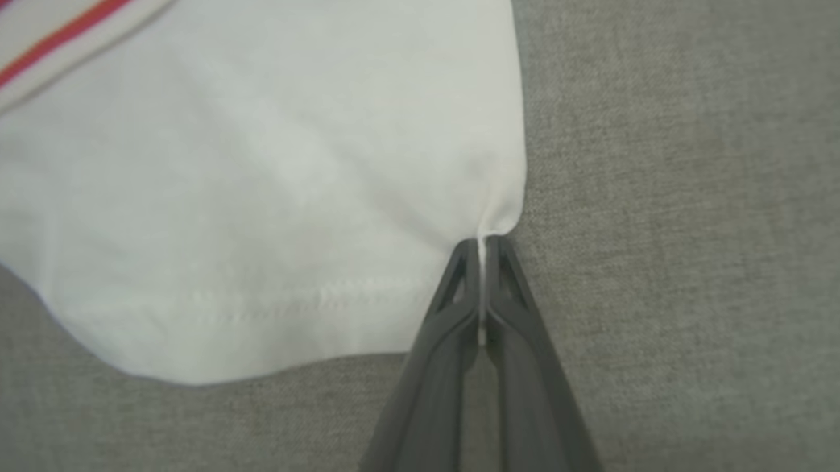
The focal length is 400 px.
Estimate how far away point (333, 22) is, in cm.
9.9
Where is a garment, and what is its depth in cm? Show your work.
Location: (228, 195)
Edge pixels: (66, 327), (511, 17)
Apparent size = sqrt((511 - 66)^2 + (327 - 17)^2) = 542 px
True size: about 14.0 cm
Distance = focal length * true size / apparent size = 400 * 14.0 / 542 = 10.3 cm
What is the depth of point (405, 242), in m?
0.095
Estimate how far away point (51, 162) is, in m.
0.104
